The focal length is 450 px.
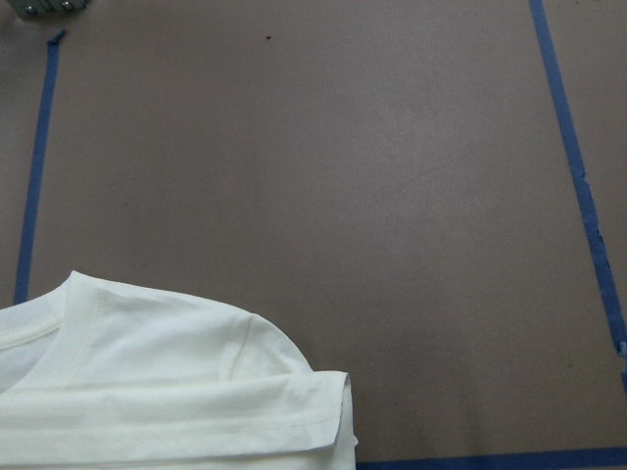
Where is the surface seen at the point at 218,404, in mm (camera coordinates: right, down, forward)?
(-60, 107, 283)

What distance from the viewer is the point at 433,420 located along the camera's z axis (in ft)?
0.897

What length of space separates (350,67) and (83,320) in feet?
0.888

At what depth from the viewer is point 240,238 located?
32.0cm

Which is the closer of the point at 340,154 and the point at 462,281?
the point at 462,281

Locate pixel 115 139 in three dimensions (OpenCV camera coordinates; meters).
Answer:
(-0.157, -0.074, 0.355)

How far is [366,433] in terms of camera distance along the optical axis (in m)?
0.275

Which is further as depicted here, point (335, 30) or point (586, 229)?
point (335, 30)

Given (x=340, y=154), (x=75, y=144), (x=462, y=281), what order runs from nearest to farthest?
1. (x=462, y=281)
2. (x=340, y=154)
3. (x=75, y=144)

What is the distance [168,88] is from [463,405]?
0.317 meters

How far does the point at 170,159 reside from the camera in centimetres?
34.5

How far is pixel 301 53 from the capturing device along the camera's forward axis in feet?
1.198

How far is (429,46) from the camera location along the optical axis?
0.356 meters

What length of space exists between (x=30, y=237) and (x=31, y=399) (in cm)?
11.6

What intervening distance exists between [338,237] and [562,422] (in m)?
0.176

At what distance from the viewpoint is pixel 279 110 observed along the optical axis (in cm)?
35.0

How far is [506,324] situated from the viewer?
0.941ft

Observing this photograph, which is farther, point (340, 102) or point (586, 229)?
point (340, 102)

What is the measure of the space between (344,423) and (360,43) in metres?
0.282

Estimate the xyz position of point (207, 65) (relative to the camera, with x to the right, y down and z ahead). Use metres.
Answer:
(-0.088, -0.138, 0.370)

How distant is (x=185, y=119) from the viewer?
1.165 ft

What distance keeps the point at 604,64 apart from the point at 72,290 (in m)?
0.421

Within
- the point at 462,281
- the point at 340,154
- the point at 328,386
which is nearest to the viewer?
the point at 328,386
